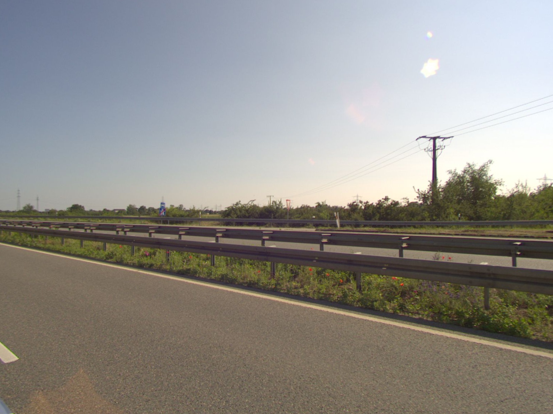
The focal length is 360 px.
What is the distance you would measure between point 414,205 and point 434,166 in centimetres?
1898

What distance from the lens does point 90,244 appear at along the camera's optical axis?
1368 centimetres

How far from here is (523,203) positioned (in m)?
34.0

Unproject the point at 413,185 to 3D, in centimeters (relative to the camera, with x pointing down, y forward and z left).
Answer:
(-215, 3764, -1413)

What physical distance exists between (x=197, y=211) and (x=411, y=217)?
2380 cm

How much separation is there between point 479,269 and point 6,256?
12.8 metres

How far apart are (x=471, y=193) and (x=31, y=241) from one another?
45252 mm

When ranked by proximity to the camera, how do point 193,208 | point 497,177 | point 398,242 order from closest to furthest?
point 398,242
point 193,208
point 497,177

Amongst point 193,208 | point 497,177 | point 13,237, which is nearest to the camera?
point 13,237

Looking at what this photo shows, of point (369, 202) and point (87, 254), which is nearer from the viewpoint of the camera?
point (87, 254)

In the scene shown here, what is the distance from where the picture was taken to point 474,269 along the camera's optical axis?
504 centimetres

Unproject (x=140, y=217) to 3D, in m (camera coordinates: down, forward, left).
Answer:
(1.11, 39.42, 15.15)

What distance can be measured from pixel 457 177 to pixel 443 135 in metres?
8.37

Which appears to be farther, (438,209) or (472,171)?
(472,171)

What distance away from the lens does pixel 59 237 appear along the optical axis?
1639 cm

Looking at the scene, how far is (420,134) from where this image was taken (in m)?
51.4

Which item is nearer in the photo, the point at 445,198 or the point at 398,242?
the point at 398,242

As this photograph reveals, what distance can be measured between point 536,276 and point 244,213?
113 ft

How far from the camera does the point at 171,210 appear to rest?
4403 centimetres

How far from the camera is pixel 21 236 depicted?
1738 cm

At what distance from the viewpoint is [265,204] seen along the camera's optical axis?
37487mm

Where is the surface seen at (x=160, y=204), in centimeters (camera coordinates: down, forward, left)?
(-36, 4433, 1452)

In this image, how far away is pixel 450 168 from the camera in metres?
48.9
